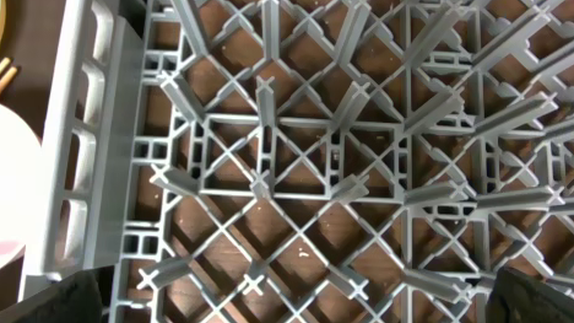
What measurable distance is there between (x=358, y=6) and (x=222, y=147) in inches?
5.28

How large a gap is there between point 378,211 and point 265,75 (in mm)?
133

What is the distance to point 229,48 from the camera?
0.312 meters

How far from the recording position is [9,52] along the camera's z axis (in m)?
0.309

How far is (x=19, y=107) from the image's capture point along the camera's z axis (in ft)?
0.992

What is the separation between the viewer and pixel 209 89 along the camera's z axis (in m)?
0.304

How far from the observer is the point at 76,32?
0.695 ft

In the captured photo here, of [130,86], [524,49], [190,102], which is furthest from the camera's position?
[524,49]

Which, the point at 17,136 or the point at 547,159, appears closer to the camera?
the point at 17,136

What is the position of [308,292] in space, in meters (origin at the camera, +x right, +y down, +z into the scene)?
(0.015, 0.093, 0.282)

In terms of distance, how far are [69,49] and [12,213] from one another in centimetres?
14.9

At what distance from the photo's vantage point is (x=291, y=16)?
1.024ft

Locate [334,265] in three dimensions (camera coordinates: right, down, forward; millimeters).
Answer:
(34, 75, 287)

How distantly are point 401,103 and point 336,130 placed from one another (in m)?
0.057

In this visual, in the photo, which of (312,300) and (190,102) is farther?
(312,300)

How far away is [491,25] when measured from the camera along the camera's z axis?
311mm

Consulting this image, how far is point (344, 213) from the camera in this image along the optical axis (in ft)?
0.959

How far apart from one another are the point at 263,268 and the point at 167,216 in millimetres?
77

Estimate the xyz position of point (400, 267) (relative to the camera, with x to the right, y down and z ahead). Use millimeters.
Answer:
(81, 75, 284)

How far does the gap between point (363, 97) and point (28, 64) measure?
0.859 ft

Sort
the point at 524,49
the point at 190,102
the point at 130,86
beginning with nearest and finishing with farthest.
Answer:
1. the point at 190,102
2. the point at 130,86
3. the point at 524,49

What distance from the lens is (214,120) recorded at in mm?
295
